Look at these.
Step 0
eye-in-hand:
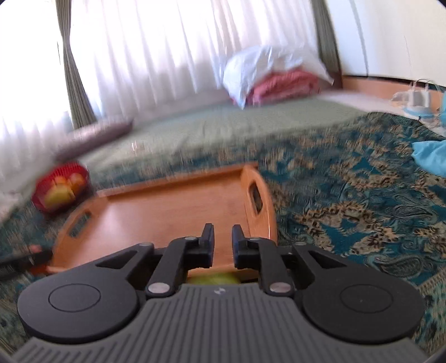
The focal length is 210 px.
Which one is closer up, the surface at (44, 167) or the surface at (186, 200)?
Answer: the surface at (186, 200)
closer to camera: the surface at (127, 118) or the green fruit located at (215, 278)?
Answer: the green fruit located at (215, 278)
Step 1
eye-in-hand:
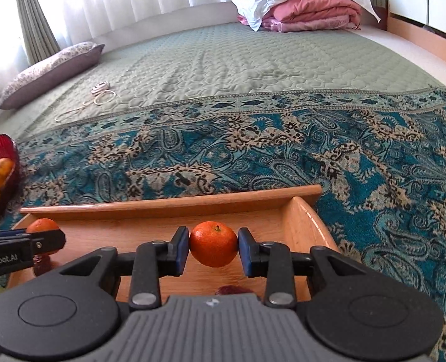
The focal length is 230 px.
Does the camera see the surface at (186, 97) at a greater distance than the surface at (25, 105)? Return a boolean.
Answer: false
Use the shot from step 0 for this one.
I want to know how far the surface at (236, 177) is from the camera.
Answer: 0.418 metres
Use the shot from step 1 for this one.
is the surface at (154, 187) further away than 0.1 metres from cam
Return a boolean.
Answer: true
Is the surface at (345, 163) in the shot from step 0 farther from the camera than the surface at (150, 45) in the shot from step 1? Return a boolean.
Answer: false
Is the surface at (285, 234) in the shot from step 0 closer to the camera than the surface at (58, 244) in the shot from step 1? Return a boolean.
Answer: false
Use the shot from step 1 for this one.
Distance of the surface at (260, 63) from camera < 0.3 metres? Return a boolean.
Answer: false
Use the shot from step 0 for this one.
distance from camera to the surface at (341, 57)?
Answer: 1.237 metres
